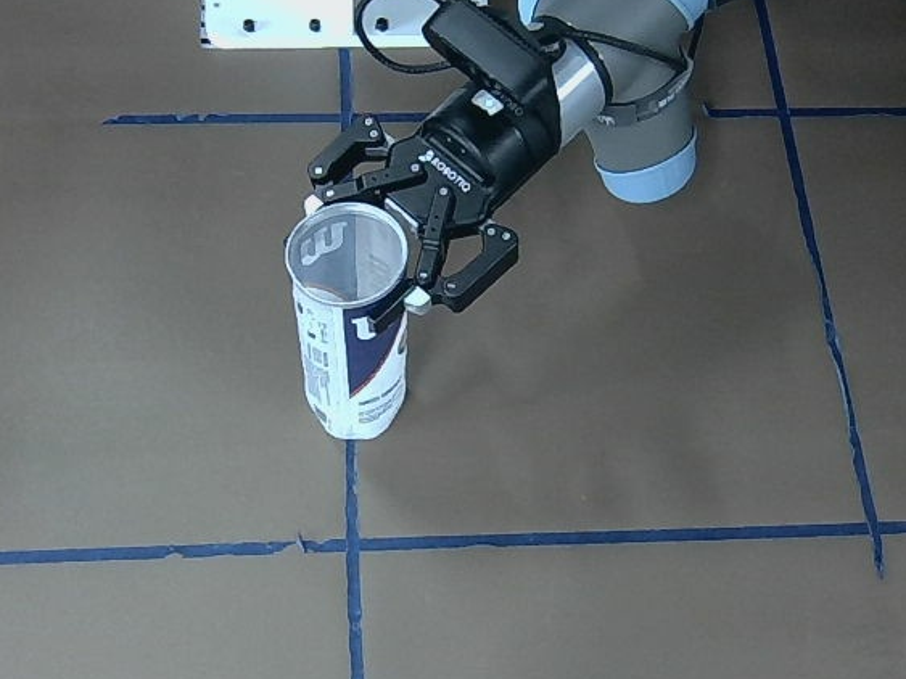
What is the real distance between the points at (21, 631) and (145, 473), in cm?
14.3
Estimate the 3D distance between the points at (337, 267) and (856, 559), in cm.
45.0
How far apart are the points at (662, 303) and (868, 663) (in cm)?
32.5
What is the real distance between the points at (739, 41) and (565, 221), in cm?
27.6
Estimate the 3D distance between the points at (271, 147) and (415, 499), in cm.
34.9
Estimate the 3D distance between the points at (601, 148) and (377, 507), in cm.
31.8
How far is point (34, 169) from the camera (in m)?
0.96
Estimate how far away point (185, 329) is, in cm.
89.9
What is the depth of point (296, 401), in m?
0.88
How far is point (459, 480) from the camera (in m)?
0.86
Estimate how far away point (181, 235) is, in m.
0.94
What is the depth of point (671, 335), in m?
0.92
